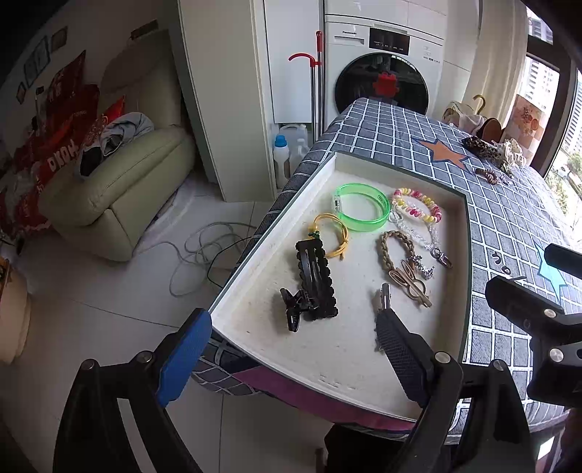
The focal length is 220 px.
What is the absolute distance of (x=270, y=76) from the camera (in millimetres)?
841

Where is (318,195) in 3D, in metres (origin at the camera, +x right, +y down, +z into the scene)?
(0.033, -0.072, 0.295)

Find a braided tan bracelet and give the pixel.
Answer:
(394, 251)

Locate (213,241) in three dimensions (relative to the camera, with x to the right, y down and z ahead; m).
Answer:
(-0.363, -0.033, 0.974)

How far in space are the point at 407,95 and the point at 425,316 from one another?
43.49 inches

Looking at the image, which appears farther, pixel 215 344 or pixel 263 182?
pixel 263 182

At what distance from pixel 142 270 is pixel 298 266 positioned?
3.235 ft

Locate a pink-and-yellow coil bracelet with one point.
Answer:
[418, 209]

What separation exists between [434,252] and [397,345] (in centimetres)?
19.6

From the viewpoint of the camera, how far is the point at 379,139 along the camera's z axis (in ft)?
1.307

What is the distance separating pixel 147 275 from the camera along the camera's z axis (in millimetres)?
869

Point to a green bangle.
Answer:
(362, 211)

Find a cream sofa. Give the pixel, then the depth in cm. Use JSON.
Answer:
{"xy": [120, 182], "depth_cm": 55.8}

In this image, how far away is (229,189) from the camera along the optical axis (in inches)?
41.78

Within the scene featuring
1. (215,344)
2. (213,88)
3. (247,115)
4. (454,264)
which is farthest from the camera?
(247,115)

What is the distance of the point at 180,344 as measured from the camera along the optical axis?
75 mm

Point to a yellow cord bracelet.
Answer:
(333, 234)

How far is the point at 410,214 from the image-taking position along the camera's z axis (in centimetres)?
25.3

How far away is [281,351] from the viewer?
17.9cm

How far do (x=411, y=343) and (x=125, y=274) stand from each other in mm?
1179

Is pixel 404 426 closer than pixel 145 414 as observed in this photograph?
No

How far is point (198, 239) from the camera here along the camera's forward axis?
3.232ft

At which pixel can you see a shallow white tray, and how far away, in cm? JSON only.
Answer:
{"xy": [363, 163], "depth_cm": 30.3}
